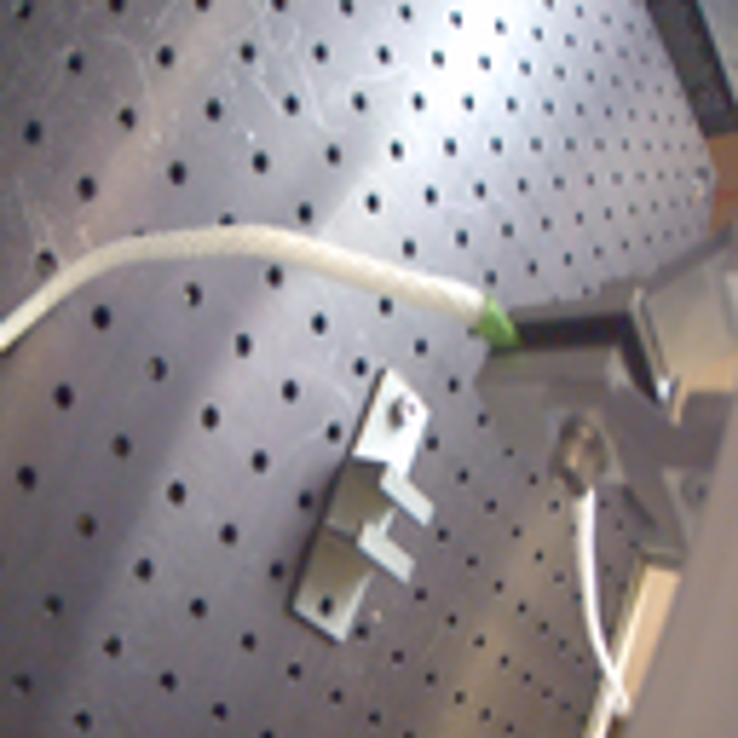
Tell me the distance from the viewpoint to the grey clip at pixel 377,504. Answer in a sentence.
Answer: The camera sees the grey clip at pixel 377,504 at a depth of 26 cm.
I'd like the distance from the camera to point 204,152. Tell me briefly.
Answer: The distance from the camera to point 204,152 is 22 cm.
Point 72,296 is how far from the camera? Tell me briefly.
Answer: Point 72,296 has a depth from the camera of 19 cm.
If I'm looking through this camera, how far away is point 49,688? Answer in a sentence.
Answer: The distance between the camera and point 49,688 comes out to 19 cm.
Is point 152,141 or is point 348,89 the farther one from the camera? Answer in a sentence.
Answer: Looking at point 152,141 and point 348,89, the one further back is point 348,89.
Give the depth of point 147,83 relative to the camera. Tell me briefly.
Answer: In camera coordinates, point 147,83 has a depth of 20 cm.
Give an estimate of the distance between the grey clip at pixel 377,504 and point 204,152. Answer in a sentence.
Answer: Point 204,152 lies at a distance from the grey clip at pixel 377,504 of about 13 cm.
